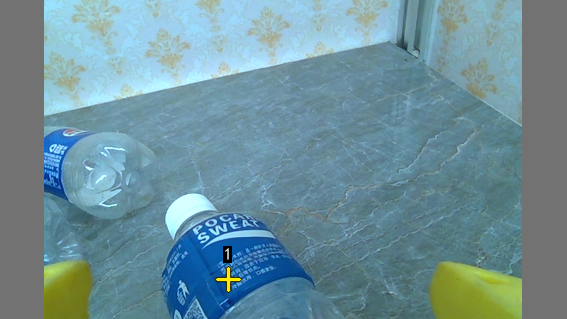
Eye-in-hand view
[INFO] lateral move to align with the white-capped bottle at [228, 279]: 1.3 cm to the left
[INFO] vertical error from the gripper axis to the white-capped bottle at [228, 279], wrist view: 3.2 cm down
